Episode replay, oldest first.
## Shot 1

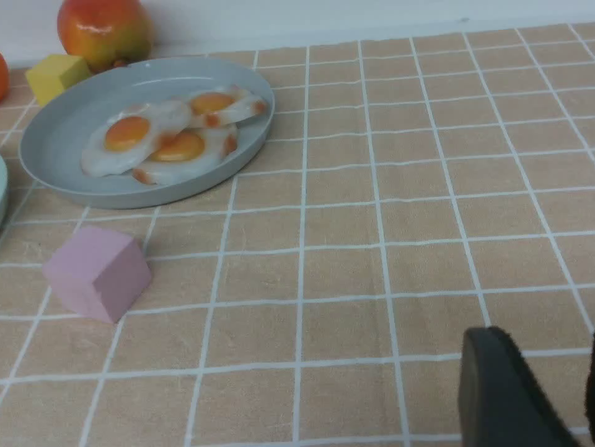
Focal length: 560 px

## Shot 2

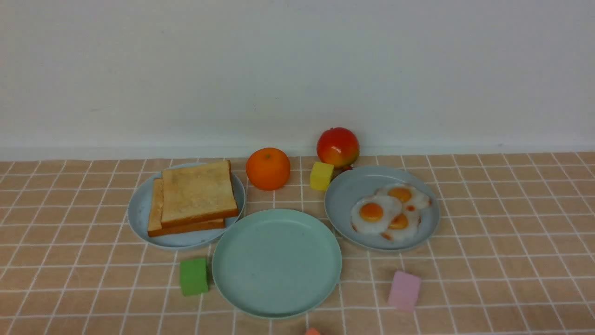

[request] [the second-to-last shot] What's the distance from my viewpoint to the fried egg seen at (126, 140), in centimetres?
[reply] 41.1 cm.
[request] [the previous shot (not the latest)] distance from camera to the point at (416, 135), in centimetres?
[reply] The depth is 40.9 cm.
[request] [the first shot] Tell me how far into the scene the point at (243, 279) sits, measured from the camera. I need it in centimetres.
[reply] Looks like 32.0 cm.
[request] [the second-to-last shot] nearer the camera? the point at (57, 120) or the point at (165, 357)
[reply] The closer one is the point at (165, 357).
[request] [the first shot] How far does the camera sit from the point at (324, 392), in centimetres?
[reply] I'd say 25.9 cm.
